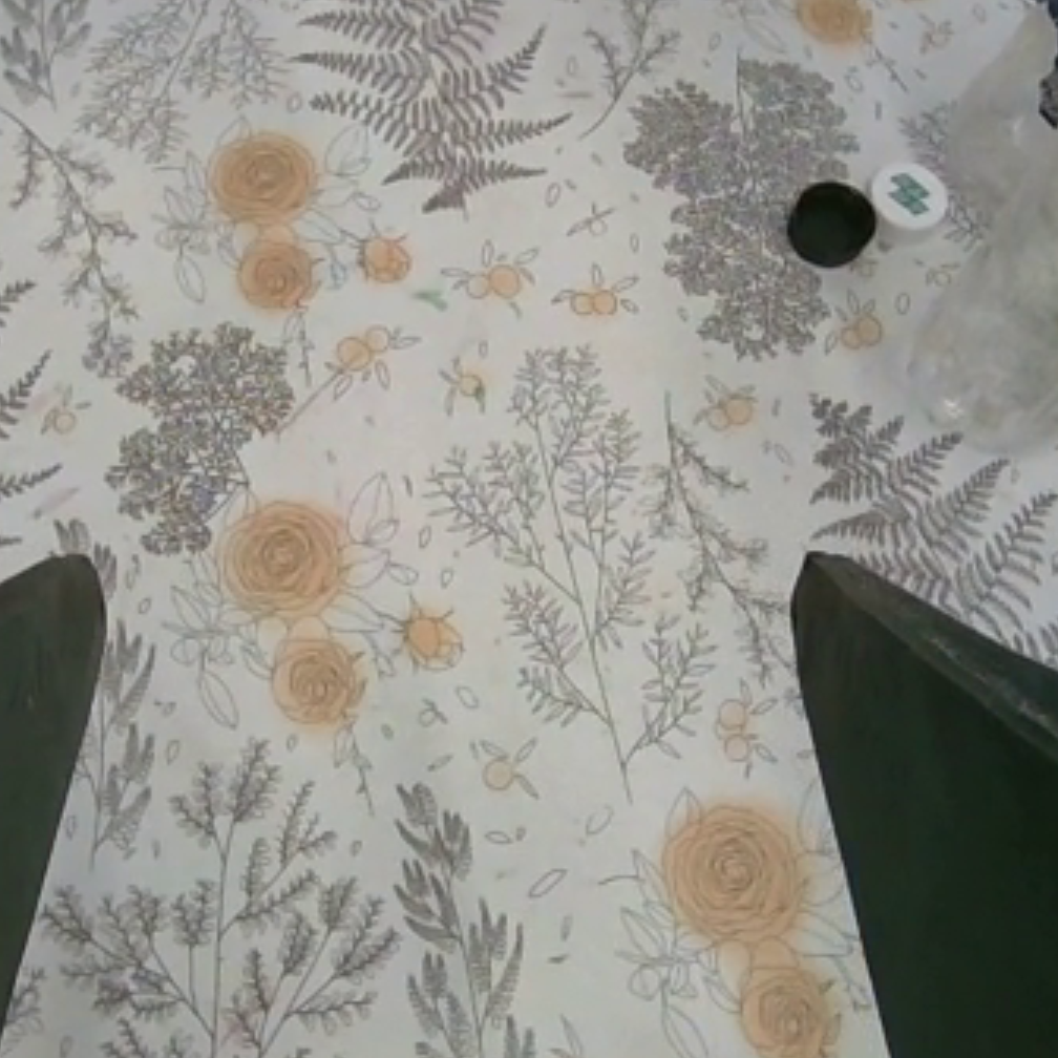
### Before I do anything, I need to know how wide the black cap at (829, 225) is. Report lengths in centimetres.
about 3.1 centimetres

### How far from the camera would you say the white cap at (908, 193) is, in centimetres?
about 45.4 centimetres

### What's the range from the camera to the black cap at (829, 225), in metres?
about 0.457 metres

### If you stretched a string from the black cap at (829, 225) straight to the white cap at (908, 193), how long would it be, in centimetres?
about 3.1 centimetres

